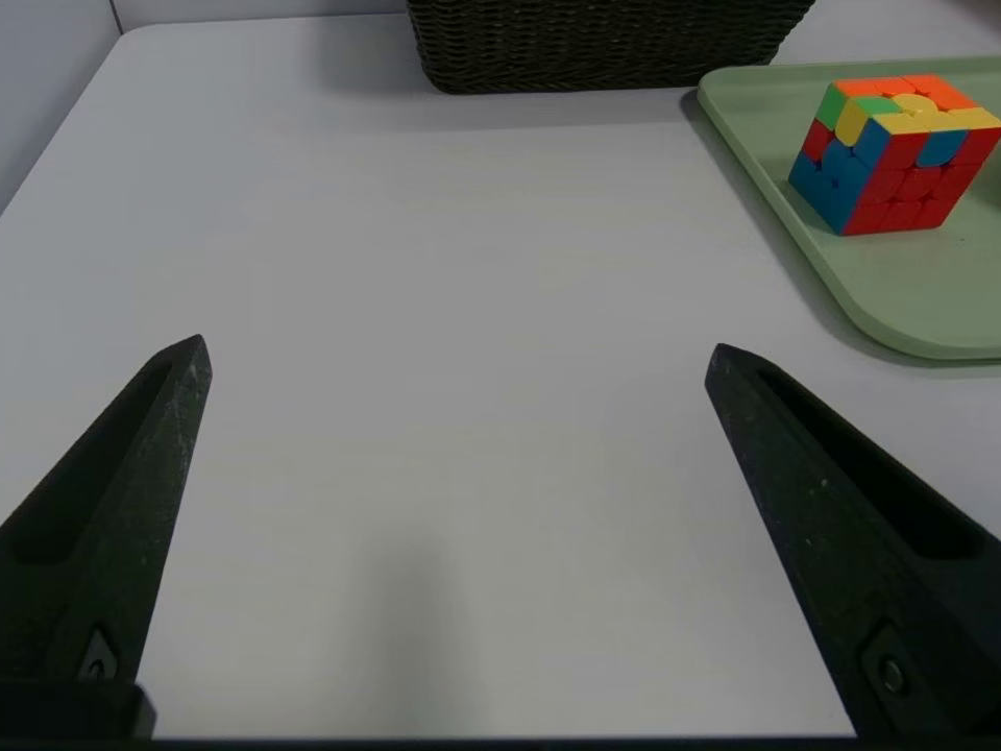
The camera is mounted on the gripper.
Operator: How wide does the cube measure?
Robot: ~8.0 centimetres
